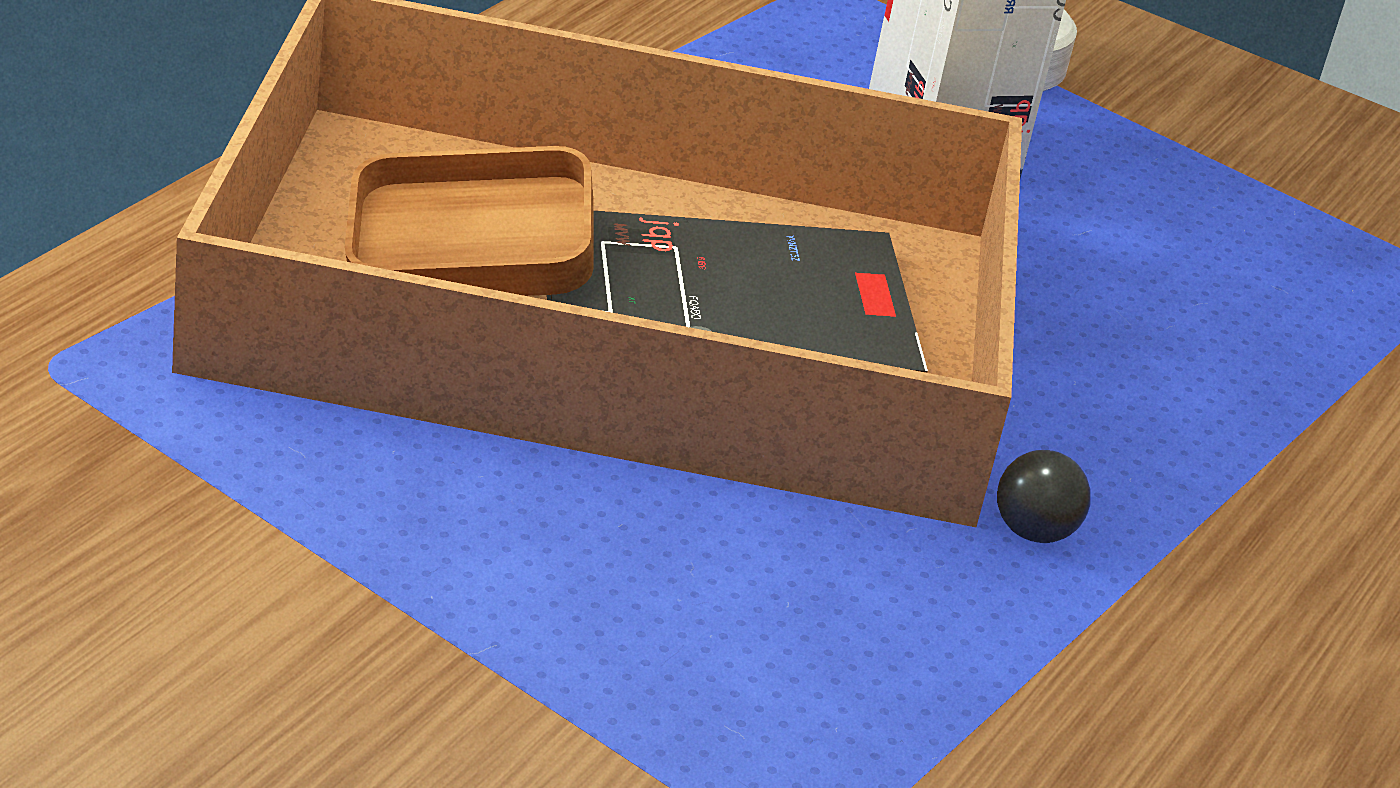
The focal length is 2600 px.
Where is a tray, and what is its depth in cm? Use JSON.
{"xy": [477, 217], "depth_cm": 131.2}
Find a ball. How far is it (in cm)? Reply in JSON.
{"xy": [1043, 496], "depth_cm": 117.3}
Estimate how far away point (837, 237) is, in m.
1.36
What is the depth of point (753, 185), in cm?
140.7
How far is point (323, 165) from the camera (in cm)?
136.8
